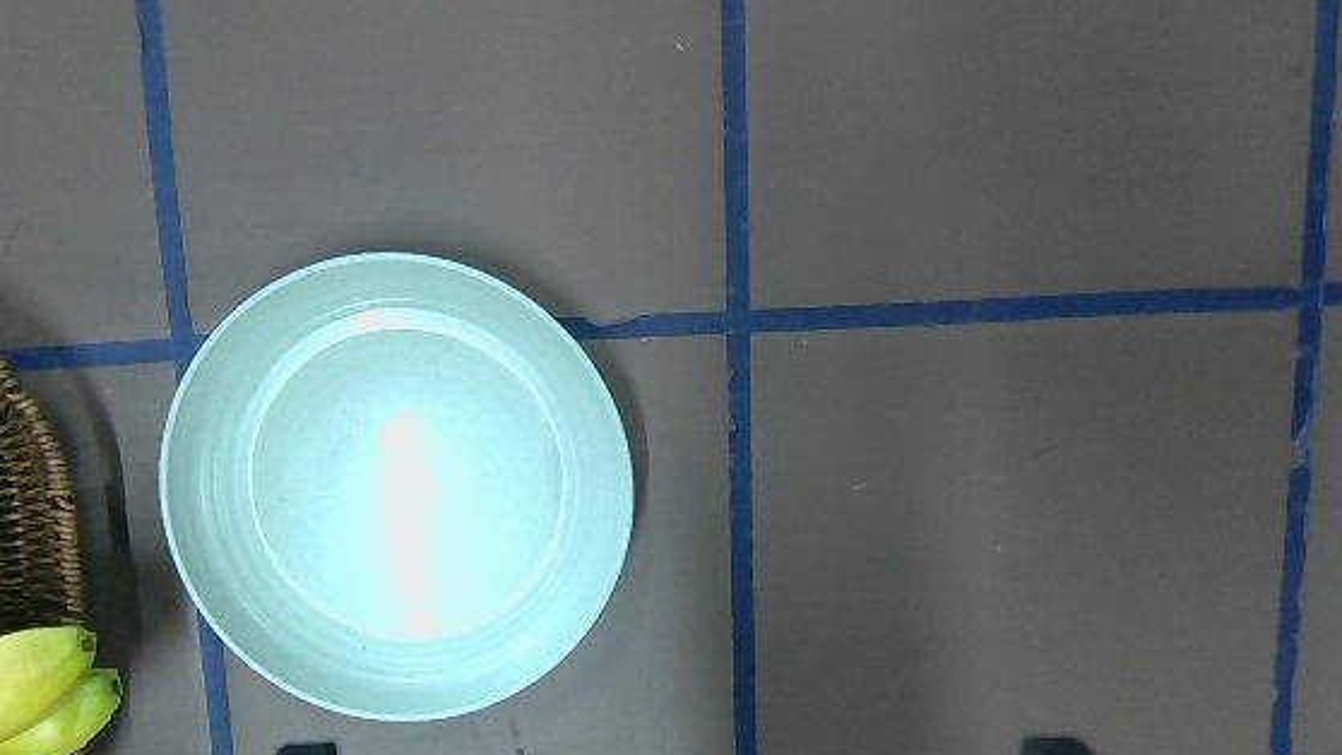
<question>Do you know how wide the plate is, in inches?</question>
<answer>7.8</answer>
